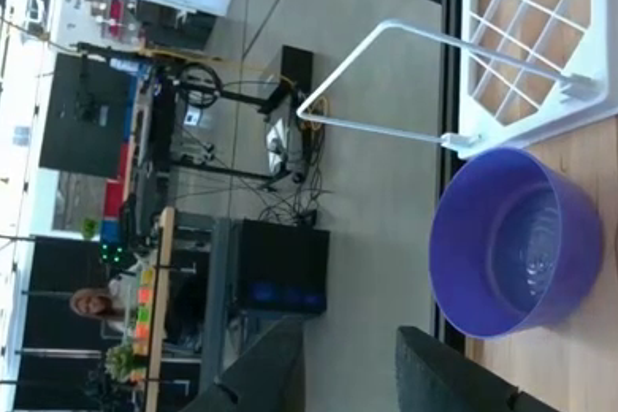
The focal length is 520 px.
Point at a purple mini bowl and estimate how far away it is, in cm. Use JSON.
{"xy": [514, 211], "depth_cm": 35.6}
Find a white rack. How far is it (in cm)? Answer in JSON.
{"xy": [574, 75], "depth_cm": 29.0}
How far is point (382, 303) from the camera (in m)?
2.190
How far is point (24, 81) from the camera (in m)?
3.930
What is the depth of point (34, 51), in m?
3.962
